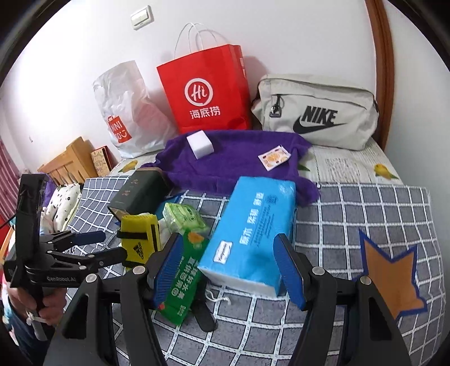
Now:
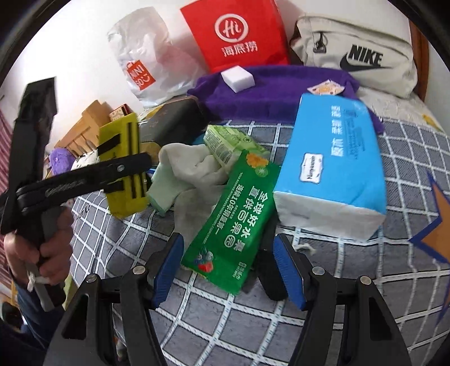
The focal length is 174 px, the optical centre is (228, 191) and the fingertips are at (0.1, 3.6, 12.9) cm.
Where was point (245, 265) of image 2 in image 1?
[185, 308]
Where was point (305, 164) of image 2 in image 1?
[219, 249]
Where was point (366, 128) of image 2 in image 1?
[280, 213]
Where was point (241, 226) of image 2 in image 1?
[182, 283]
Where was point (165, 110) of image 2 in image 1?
[136, 179]
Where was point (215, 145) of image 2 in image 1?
[169, 221]
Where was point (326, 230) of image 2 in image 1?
[243, 289]
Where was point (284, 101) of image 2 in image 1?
[228, 180]
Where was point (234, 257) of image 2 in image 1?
[178, 302]
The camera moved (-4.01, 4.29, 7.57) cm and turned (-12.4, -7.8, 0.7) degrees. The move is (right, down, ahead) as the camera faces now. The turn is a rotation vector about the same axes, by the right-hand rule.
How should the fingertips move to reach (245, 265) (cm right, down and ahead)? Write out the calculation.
In image 1: (185, 308)
Lens distortion: too large to triangulate
Depth by eye ≈ 13.2 cm
Right of the camera ≈ 1.4 cm
Down from the camera ≈ 6.0 cm
From the fingertips = (right, down, depth) - fingertips = (1.4, 6.0, 13.2) - (0.1, 3.6, 12.9) = (1.3, 2.4, 0.3) cm
Would the fingertips close on that exact spot? no
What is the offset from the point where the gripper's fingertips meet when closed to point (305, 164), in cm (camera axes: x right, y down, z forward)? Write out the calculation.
In image 1: (219, 249)
Lens distortion: too large to triangulate
Depth by eye ≈ 11.9 cm
Right of the camera ≈ 5.7 cm
Down from the camera ≈ -2.0 cm
From the fingertips = (right, down, depth) - fingertips = (5.7, -2.0, 11.9) - (0.1, 3.6, 12.9) = (5.6, -5.6, -1.0) cm
Would the fingertips close on that exact spot? no
